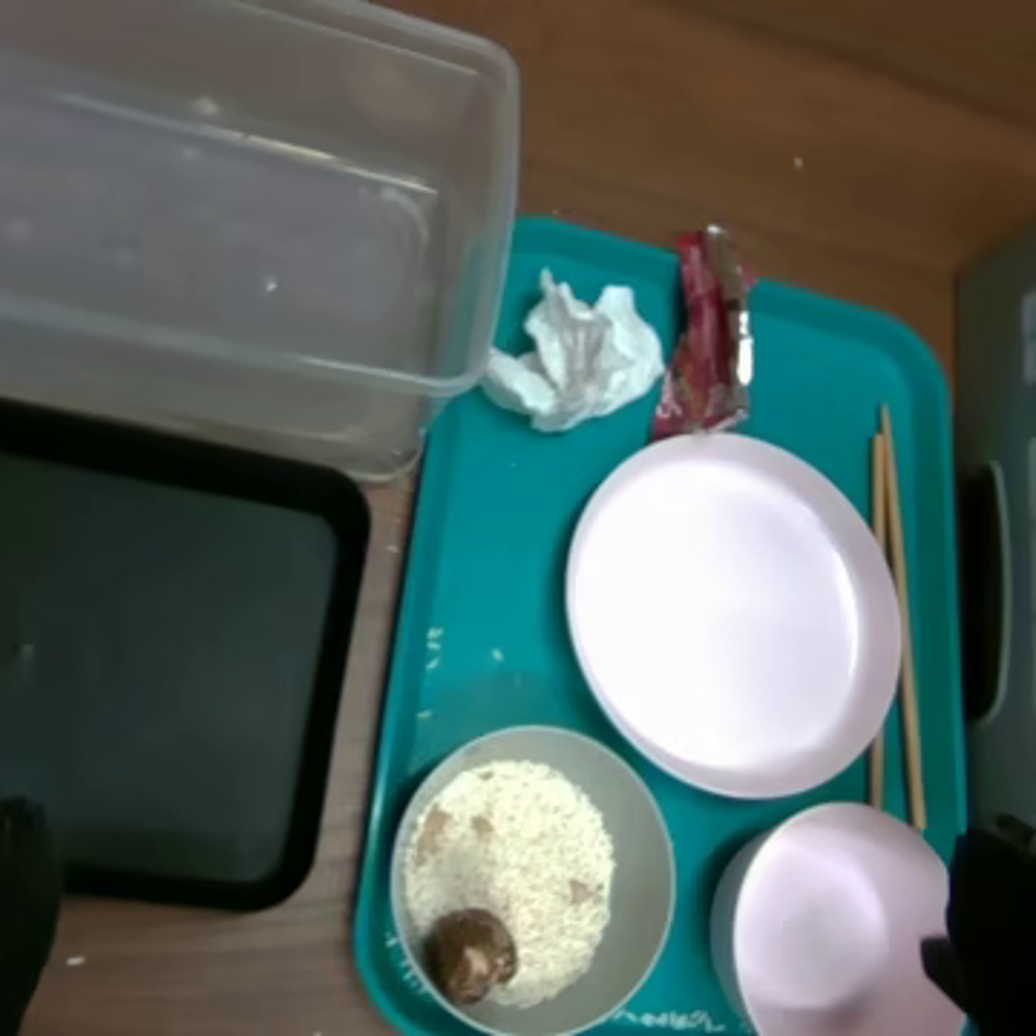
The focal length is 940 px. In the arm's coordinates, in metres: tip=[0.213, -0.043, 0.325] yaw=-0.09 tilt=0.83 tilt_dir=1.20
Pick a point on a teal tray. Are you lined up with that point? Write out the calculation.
Teal tray: at (484, 663)
Spot straight below the gripper: (279, 840)
Gap right in the image: about 0.089 m
Gap up in the image: about 0.081 m
Image right, in the arm's axes = (cos(yaw), sin(yaw)) = (cos(-0.09), sin(-0.09)) = (0.996, -0.090)
Image up, in the arm's axes = (-sin(yaw), cos(yaw)) = (0.090, 0.996)
Move = gap right * image right + gap up * image up = 0.089 * (0.996, -0.090) + 0.081 * (0.090, 0.996) = (0.096, 0.073) m
Target = tip + move = (0.213, -0.043) + (0.096, 0.073) = (0.309, 0.030) m
Distance to move = sqrt(0.096^2 + 0.073^2) = 0.121 m
Lined up (within 0.02 m)? 0.121 >= 0.02, so no
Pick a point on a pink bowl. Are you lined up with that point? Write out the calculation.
Pink bowl: at (830, 907)
Spot straight below the gripper: (279, 840)
Gap right in the image: about 0.262 m
Gap up in the image: about -0.029 m
Image right, in the arm's axes = (cos(yaw), sin(yaw)) = (cos(-0.09), sin(-0.09)) = (0.996, -0.090)
Image up, in the arm's axes = (-sin(yaw), cos(yaw)) = (0.090, 0.996)
Move = gap right * image right + gap up * image up = 0.262 * (0.996, -0.090) + (-0.029) * (0.090, 0.996) = (0.258, -0.052) m
Target = tip + move = (0.213, -0.043) + (0.258, -0.052) = (0.471, -0.095) m
Distance to move = sqrt(0.258^2 + (-0.052)^2) = 0.263 m
Lined up (within 0.02 m)? 0.263 >= 0.02, so no
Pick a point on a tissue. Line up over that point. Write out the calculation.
Tissue: at (585, 372)
Spot straight below the gripper: (279, 840)
Gap right in the image: about 0.129 m
Gap up in the image: about 0.226 m
Image right, in the arm's axes = (cos(yaw), sin(yaw)) = (cos(-0.09), sin(-0.09)) = (0.996, -0.090)
Image up, in the arm's axes = (-sin(yaw), cos(yaw)) = (0.090, 0.996)
Move = gap right * image right + gap up * image up = 0.129 * (0.996, -0.090) + 0.226 * (0.090, 0.996) = (0.149, 0.213) m
Target = tip + move = (0.213, -0.043) + (0.149, 0.213) = (0.362, 0.170) m
Distance to move = sqrt(0.149^2 + 0.213^2) = 0.260 m
Already lined up (within 0.02 m)? 0.260 >= 0.02, so no
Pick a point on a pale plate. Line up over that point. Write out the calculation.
Pale plate: at (726, 579)
Spot straight below the gripper: (279, 840)
Gap right in the image: about 0.218 m
Gap up in the image: about 0.133 m
Image right, in the arm's axes = (cos(yaw), sin(yaw)) = (cos(-0.09), sin(-0.09)) = (0.996, -0.090)
Image up, in the arm's axes = (-sin(yaw), cos(yaw)) = (0.090, 0.996)
Move = gap right * image right + gap up * image up = 0.218 * (0.996, -0.090) + 0.133 * (0.090, 0.996) = (0.229, 0.113) m
Target = tip + move = (0.213, -0.043) + (0.229, 0.113) = (0.442, 0.070) m
Distance to move = sqrt(0.229^2 + 0.113^2) = 0.255 m
Already lined up (within 0.02 m)? 0.255 >= 0.02, so no
